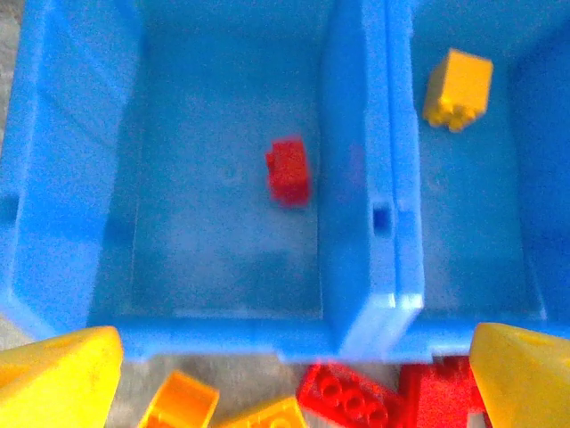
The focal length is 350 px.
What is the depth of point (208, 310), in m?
0.23
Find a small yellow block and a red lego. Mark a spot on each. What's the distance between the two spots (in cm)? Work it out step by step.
Small yellow block: pixel (460, 82), depth ≈ 23.8 cm
Red lego: pixel (288, 165), depth ≈ 22.3 cm
Gap across the image ≈ 13.2 cm
Depth gap = 23.8 - 22.3 = 1.5 cm
Distance = √(gap across the image² + depth gap²) = √(13.2² + 1.5²) = 13.3 cm
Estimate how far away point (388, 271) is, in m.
0.14
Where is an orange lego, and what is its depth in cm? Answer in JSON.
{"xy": [184, 403], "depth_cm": 19.3}
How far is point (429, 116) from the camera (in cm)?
25.8
